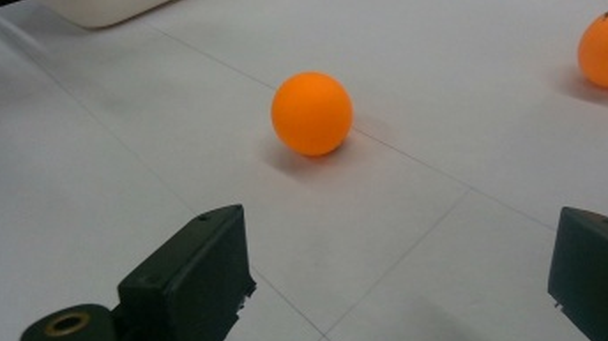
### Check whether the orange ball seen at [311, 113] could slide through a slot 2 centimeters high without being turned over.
no

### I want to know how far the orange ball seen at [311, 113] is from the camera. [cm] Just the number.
17.5

